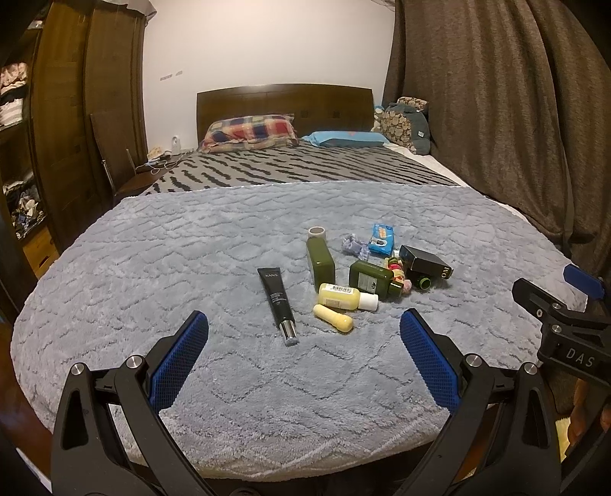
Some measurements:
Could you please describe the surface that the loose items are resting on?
They are resting on a soft, grey, textured cover spread over a bed.
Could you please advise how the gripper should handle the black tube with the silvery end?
Grip it gently around the middle so that it isn't squeezed too hard.
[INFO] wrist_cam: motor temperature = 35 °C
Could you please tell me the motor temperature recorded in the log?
35 °C
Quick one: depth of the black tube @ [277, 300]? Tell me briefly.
31.0cm from the camera.
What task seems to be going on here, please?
Possibly picking up or sorting small items
